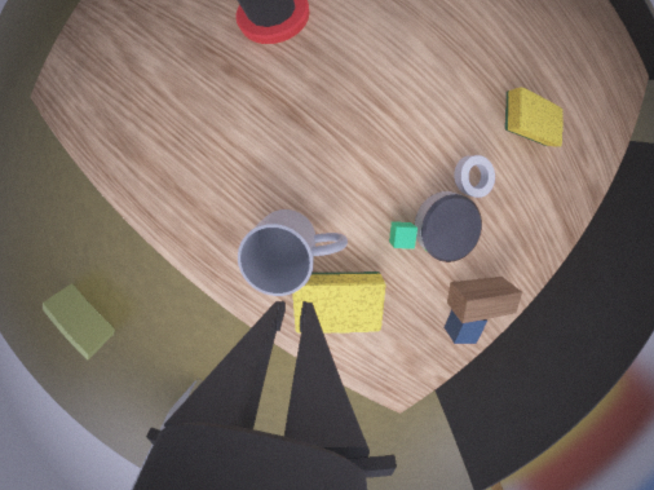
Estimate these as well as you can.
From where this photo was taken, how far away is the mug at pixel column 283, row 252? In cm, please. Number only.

32.4

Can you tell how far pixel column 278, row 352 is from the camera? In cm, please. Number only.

114.6

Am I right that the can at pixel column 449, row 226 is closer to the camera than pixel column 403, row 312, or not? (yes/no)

Yes

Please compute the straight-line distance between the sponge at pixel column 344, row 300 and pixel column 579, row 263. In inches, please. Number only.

28.3

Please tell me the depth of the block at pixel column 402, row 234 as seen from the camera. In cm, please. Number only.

29.3

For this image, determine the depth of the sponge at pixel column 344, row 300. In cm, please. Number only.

30.9

